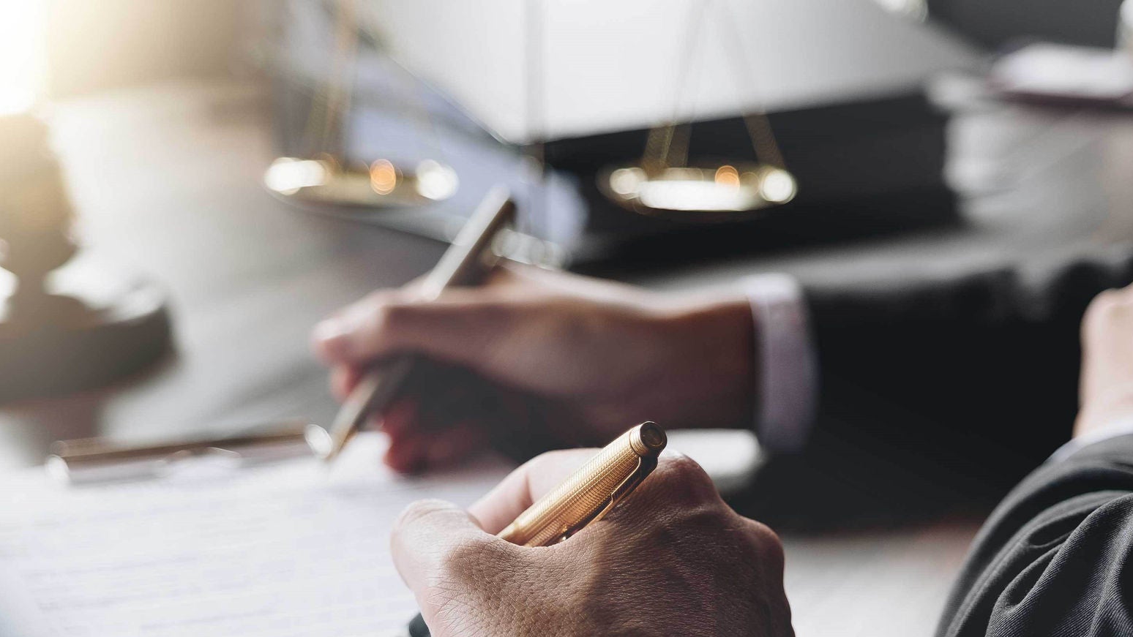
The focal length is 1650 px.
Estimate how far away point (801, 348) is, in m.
0.721
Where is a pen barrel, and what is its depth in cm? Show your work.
Location: (590, 488)
Opposite edges: (517, 543), (664, 431)
Size in pixels = √((664 - 517)² + (543 - 431)²) = 185 px
True size ≈ 5.3 cm
Depth = focal length × true size / size in pixels = 1650 × 5.3 / 185 = 47.3 cm
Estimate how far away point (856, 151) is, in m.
0.988
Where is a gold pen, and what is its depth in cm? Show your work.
Location: (445, 276)
Opposite edges: (328, 461), (508, 191)
Size in pixels = √((508 - 328)² + (461 - 191)²) = 324 px
True size ≈ 14.2 cm
Depth = focal length × true size / size in pixels = 1650 × 14.2 / 324 = 72.3 cm
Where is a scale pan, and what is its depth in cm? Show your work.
Location: (698, 187)
Opposite edges: (601, 187), (795, 187)
Size in pixels = 795 - 601 = 194 px
True size ≈ 10.1 cm
Depth = focal length × true size / size in pixels = 1650 × 10.1 / 194 = 85.9 cm
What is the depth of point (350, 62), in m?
0.954
